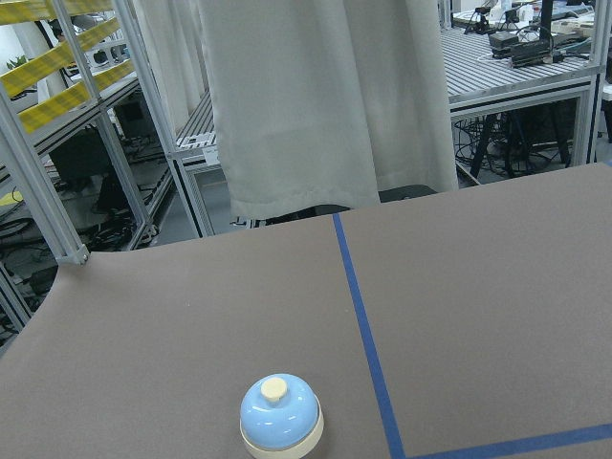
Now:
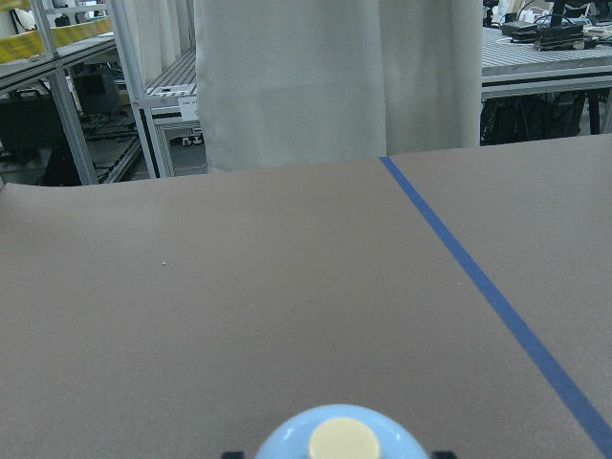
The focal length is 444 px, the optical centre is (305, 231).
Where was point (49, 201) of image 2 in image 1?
[118, 262]
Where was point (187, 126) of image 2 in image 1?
[212, 168]
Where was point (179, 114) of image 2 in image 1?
[204, 160]
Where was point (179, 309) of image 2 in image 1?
[197, 334]
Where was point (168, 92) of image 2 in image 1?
[194, 143]
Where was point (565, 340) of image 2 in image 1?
[392, 343]
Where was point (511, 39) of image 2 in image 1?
[492, 55]
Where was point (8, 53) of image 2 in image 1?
[61, 106]
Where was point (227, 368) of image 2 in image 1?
[220, 366]
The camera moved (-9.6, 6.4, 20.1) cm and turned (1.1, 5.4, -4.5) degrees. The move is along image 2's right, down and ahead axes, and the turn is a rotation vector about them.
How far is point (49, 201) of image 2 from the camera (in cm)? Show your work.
In image 1: (118, 262)
Lens distortion: small
Corrected for the turn = (118, 262) rotated by (-1.1, -5.4, 4.5) degrees = (64, 255)
Parallax in y = 255 − 201 = 54 px
Pixels from centre = 255 − 231 = 24 px
Depth = (focal length × move down − pixels from centre × move ahead) / parallax = (444 × 6.4 − 24 × 20.1) / 54 = (2841.6 − 482.4) / 54 = 2359.2 / 54 = 43.7 cm
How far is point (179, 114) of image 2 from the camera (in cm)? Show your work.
In image 1: (204, 160)
Lens distortion: small
Corrected for the turn = (204, 160) rotated by (-1.1, -5.4, 4.5) degrees = (165, 157)
Parallax in y = 157 − 114 = 43 px
Pixels from centre = 157 − 231 = -74 px
Depth = (focal length × move down − pixels from centre × move ahead) / parallax = (444 × 6.4 − (-74) × 20.1) / 43 = (2841.6 − (-1487.4)) / 43 = 4329 / 43 = 100.7 cm
